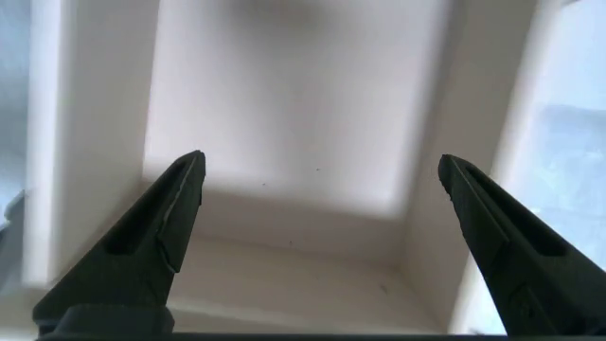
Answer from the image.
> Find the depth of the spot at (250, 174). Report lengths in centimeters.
35.3 centimeters
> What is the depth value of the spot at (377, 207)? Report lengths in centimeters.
36.8 centimeters
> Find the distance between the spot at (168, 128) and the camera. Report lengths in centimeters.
33.7 centimeters
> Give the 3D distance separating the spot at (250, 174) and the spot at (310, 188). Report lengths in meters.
0.071 meters
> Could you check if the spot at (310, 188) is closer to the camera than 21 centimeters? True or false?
false
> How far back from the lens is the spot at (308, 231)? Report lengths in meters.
0.368 meters
